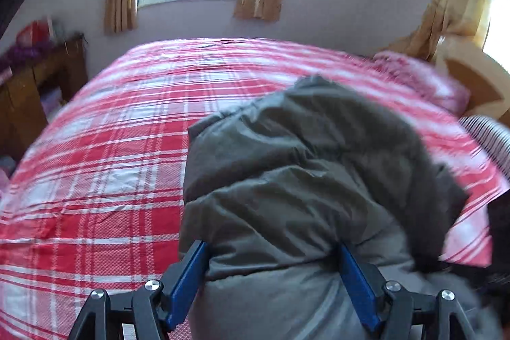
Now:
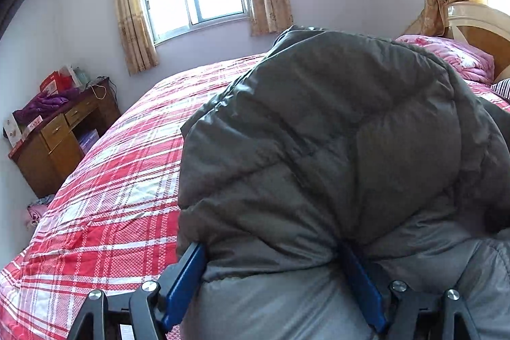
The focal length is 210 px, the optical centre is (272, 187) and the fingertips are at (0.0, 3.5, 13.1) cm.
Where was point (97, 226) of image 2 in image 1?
[72, 215]
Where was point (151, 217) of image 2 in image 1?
[132, 211]
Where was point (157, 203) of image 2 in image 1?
[137, 196]
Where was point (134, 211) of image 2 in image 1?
[113, 203]
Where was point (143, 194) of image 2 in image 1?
[121, 184]
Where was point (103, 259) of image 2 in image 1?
[84, 254]
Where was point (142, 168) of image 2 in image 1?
[118, 152]
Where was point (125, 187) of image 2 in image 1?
[100, 172]
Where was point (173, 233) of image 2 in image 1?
[158, 232]
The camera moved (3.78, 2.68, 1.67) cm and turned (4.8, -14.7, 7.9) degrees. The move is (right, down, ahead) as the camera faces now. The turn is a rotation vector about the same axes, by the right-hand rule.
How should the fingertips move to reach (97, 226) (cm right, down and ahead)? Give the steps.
In image 1: (72, 215)
Lens distortion: too large to triangulate
Depth by eye ≈ 18.8 cm
Right of the camera ≈ -21.6 cm
Down from the camera ≈ 4.7 cm
Offset = (right, down, depth) − fingertips = (-21.6, 4.7, 18.8) − (0.0, 3.5, 13.1) = (-21.6, 1.2, 5.7) cm
Between the fingers? no
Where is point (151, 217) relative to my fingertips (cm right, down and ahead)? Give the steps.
In image 1: (132, 211)
Lens distortion: too large to triangulate
Depth by eye ≈ 18.8 cm
Right of the camera ≈ -12.4 cm
Down from the camera ≈ 3.0 cm
Offset = (right, down, depth) − fingertips = (-12.4, 3.0, 18.8) − (0.0, 3.5, 13.1) = (-12.4, -0.5, 5.7) cm
Between the fingers? no
